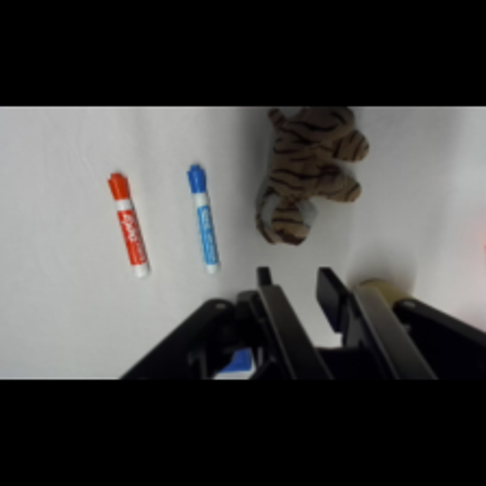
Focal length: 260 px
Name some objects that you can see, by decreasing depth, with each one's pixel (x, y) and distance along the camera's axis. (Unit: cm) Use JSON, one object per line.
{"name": "red marker", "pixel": [118, 185], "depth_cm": 29.6}
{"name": "blue marker", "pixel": [196, 176], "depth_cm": 28.5}
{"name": "tiger plush toy", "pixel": [302, 168], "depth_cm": 24.0}

